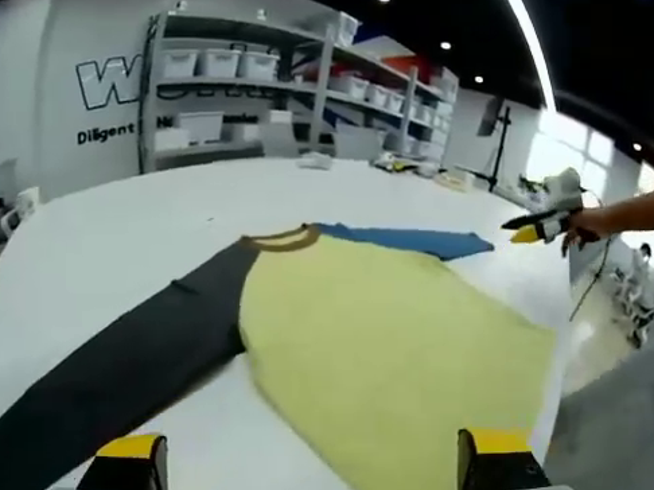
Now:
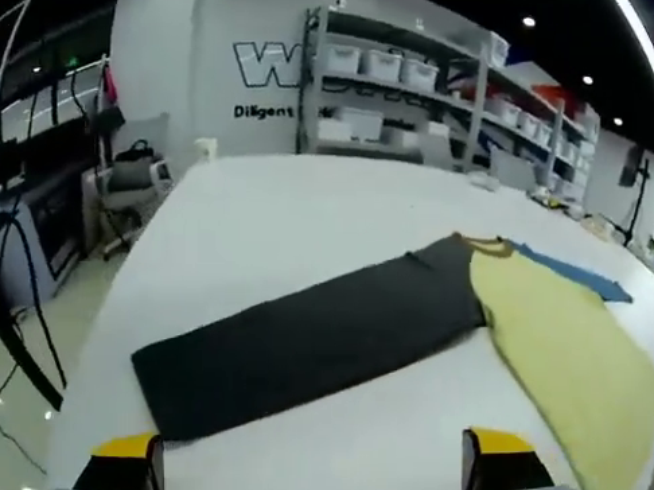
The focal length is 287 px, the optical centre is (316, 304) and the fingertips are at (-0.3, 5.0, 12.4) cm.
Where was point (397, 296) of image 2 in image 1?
[149, 339]
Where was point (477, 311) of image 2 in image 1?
[234, 334]
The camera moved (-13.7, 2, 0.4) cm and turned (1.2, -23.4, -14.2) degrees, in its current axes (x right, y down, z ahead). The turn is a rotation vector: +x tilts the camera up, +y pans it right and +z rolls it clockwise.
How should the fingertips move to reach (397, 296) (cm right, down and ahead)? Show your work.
Same point in image 1: (149, 339)
Lens distortion: too large to triangulate
Estimated depth ≈ 27.8 cm
Right of the camera ≈ 8.1 cm
Down from the camera ≈ -0.8 cm
Offset = (right, down, depth) − fingertips = (8.1, -0.8, 27.8) − (-0.3, 5.0, 12.4) = (8.4, -5.8, 15.4) cm
Would closing now pinch that exact spot? no
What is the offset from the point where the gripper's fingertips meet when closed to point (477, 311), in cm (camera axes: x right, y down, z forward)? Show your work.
Same point in image 1: (234, 334)
Lens distortion: too large to triangulate
Estimated depth ≈ 25.7 cm
Right of the camera ≈ 16.2 cm
Down from the camera ≈ 0.7 cm
Offset = (right, down, depth) − fingertips = (16.2, 0.7, 25.7) − (-0.3, 5.0, 12.4) = (16.5, -4.3, 13.3) cm
Would closing now pinch that exact spot? no
